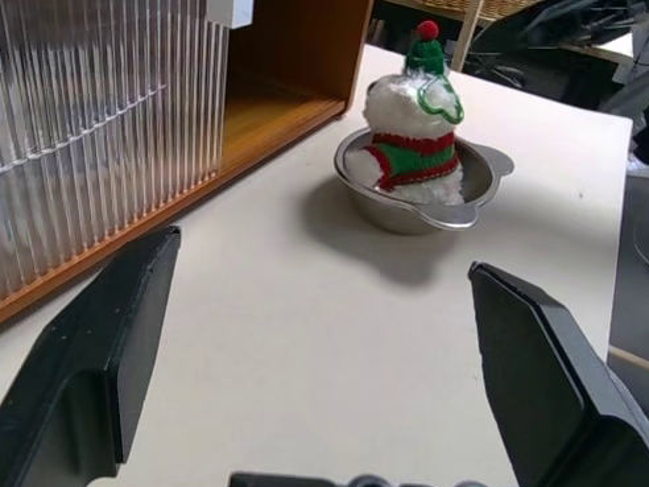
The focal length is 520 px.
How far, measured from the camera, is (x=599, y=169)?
526mm

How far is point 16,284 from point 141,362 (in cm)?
21.2

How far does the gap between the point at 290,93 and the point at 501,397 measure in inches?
17.94

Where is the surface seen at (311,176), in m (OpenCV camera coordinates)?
(-0.011, -0.056, 0.433)

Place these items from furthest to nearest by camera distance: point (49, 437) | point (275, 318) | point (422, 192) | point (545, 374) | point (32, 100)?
point (422, 192) > point (275, 318) > point (32, 100) > point (545, 374) > point (49, 437)

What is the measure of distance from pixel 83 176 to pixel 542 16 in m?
0.33

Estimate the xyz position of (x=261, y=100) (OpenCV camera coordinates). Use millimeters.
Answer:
(-60, -136, 486)

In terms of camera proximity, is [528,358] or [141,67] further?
[141,67]

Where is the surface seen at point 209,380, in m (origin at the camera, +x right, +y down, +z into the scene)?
(-0.057, 0.067, 0.255)

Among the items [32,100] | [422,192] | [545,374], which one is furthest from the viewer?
[422,192]

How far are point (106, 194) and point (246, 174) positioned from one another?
5.96 inches

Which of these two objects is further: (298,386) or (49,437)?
(298,386)

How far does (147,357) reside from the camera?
0.278 feet

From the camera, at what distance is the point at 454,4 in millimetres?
1077

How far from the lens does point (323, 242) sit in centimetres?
36.3

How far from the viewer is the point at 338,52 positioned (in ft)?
1.60

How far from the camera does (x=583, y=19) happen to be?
36.2 centimetres

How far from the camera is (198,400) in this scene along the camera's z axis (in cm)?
24.5

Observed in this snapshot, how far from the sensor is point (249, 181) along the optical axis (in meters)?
0.41

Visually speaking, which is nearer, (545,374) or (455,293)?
(545,374)

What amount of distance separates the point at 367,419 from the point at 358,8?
1.178 feet

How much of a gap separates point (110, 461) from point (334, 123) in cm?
46.7

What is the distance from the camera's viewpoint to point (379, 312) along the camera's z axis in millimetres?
316
